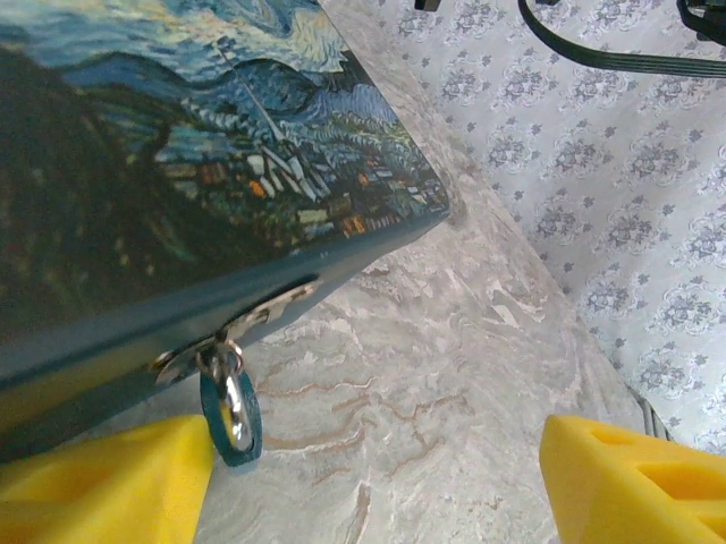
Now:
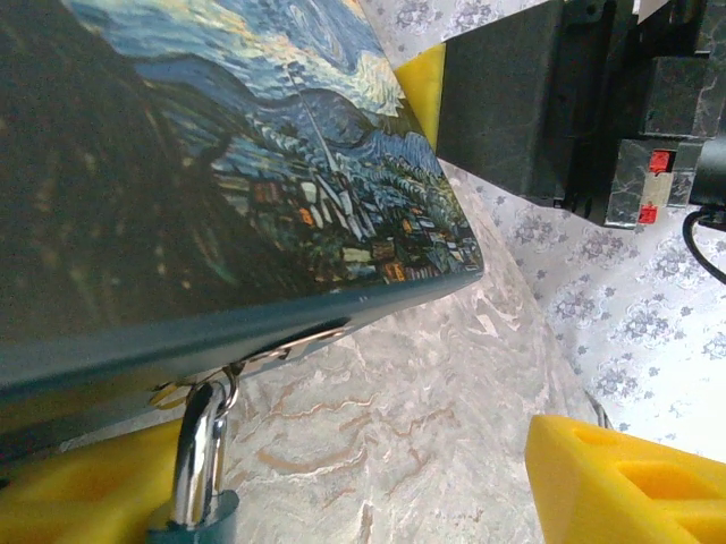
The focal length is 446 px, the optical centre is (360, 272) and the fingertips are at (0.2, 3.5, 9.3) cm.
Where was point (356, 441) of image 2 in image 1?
[352, 422]
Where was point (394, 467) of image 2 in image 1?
[395, 449]
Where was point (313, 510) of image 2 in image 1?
[302, 486]
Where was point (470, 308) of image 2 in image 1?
[485, 299]
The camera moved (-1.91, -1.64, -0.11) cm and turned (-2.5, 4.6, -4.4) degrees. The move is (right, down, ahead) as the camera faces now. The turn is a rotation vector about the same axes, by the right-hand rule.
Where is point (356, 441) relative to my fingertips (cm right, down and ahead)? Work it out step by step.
In image 1: (352, 422)
Lens distortion: small
With the camera's turn undone = (352, 422) rotated by (2.5, -4.6, 4.4) degrees = (306, 399)
Parallax in x = 306 - 356 = -50 px
Pixels from centre = 306 - 360 = -54 px
Depth = (focal length * move right - pixels from centre * move ahead) / parallax = (446 * (-1.91) - (-54) * (-0.11)) / (-50) = (-851.86 - 5.94) / (-50) = -857.8 / (-50) = 17.2 cm
Right of the camera = (x - centre x) * depth / focal length = (356 - 360) * 17.2 / 446 = -0.2 cm
Down from the camera = (y - centre y) * depth / focal length = (441 - 272) * 17.2 / 446 = 6.5 cm
From the fingertips = (right, down, depth) - fingertips = (-0.2, 6.5, 17.2) - (0.2, 3.5, 9.3) = (-0.4, 3.0, 7.9) cm
Is that point where the fingertips would close? no
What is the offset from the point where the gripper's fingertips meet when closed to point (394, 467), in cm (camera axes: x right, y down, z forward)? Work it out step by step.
In image 1: (395, 449)
Lens distortion: small
With the camera's turn undone = (395, 449) rotated by (2.5, -4.6, 4.4) degrees = (346, 427)
Parallax in x = 346 - 394 = -48 px
Pixels from centre = 346 - 360 = -14 px
Depth = (focal length * move right - pixels from centre * move ahead) / parallax = (446 * (-1.91) - (-14) * (-0.11)) / (-48) = (-851.86 - 1.54) / (-48) = -853.4 / (-48) = 17.8 cm
Right of the camera = (x - centre x) * depth / focal length = (394 - 360) * 17.8 / 446 = 1.4 cm
Down from the camera = (y - centre y) * depth / focal length = (467 - 272) * 17.8 / 446 = 7.8 cm
From the fingertips = (right, down, depth) - fingertips = (1.4, 7.8, 17.8) - (0.2, 3.5, 9.3) = (1.2, 4.3, 8.5) cm
Is that point where the fingertips would close? no
